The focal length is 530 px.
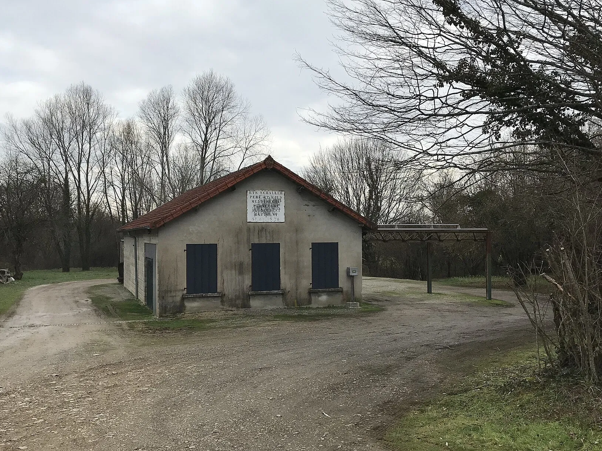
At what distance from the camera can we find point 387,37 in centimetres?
778

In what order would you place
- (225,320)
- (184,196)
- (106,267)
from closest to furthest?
(225,320)
(184,196)
(106,267)

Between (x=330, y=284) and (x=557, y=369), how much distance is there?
34.2ft

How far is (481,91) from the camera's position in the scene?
753 cm

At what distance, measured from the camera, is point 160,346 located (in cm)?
1047

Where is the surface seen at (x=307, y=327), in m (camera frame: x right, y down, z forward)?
(0.16, 2.47, 12.80)

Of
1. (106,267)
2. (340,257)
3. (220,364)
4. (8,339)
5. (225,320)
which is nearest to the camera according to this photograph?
(220,364)

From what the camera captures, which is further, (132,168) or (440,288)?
(132,168)

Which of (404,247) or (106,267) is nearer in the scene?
(404,247)

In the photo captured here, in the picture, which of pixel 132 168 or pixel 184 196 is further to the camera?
pixel 132 168

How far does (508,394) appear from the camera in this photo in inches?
264

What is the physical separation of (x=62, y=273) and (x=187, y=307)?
82.6ft

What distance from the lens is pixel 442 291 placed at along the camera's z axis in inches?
946

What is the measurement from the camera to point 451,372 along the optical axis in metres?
8.31

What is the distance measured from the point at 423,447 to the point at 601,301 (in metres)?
2.70

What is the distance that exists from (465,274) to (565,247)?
95.6ft

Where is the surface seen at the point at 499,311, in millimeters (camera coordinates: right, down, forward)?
(6168, 2697, 16584)

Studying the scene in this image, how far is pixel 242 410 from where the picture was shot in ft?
21.0

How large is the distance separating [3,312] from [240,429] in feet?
42.0

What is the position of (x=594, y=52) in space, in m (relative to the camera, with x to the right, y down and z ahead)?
(3.72, -2.19, 6.84)

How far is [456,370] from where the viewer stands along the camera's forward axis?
8.49m

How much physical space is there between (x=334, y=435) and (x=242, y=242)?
1060cm

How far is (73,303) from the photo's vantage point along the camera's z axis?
59.3 feet
